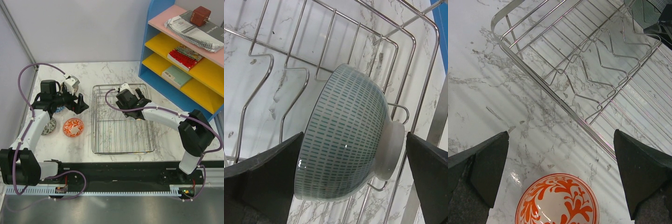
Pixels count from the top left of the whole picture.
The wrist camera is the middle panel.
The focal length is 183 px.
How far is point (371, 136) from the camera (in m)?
0.12
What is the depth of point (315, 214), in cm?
23.7
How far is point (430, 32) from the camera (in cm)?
28.4
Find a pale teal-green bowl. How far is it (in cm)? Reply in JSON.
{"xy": [348, 149], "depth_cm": 10.6}
